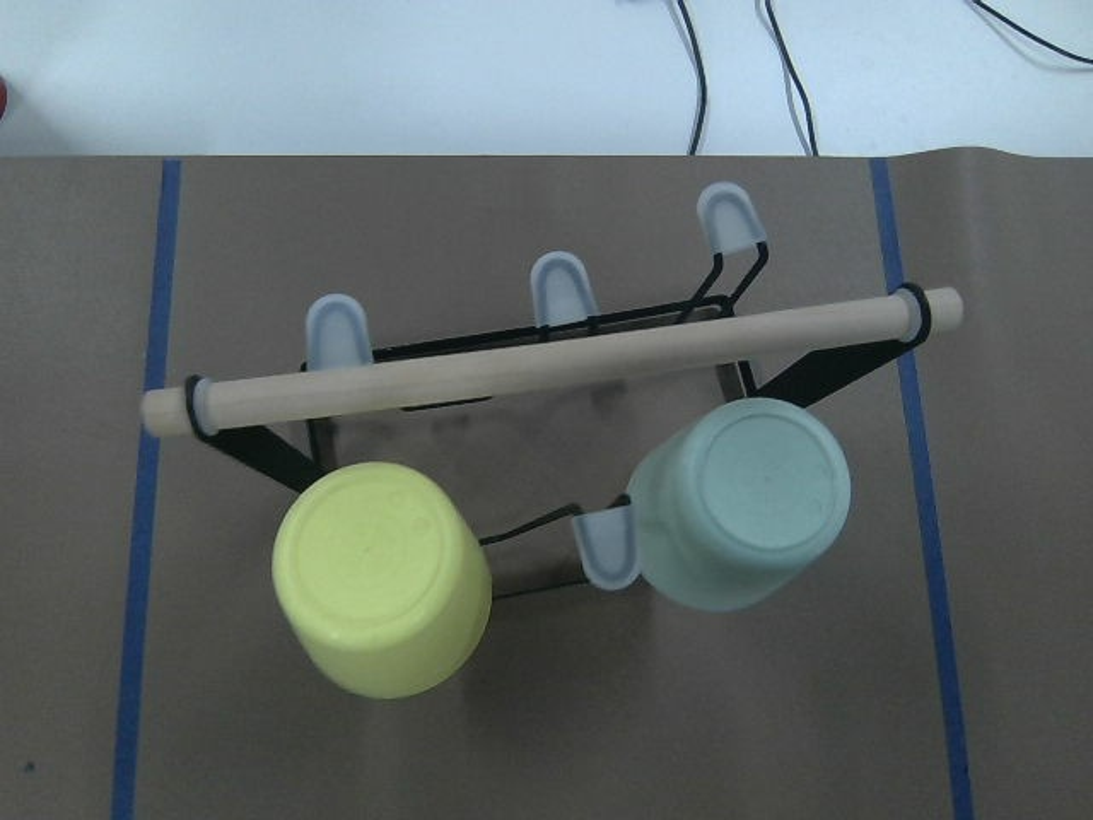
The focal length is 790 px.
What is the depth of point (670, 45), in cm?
58.9
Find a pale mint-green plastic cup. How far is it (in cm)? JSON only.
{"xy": [742, 499], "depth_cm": 25.7}
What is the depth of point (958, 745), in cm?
39.9
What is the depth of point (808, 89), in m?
0.590
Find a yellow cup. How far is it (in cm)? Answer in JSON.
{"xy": [381, 576], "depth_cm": 23.8}
